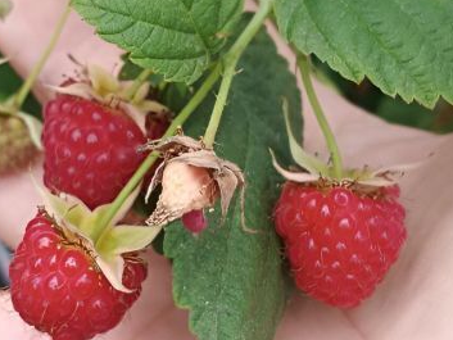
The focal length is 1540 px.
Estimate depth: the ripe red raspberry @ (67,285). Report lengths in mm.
224 millimeters.

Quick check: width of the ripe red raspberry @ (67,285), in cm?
1.8 centimeters.

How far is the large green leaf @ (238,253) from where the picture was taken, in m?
0.225 meters.

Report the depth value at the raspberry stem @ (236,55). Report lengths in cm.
22.8 centimeters.

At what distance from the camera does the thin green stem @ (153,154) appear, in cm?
22.0 centimeters.

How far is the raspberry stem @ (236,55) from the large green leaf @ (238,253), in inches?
1.1 inches.

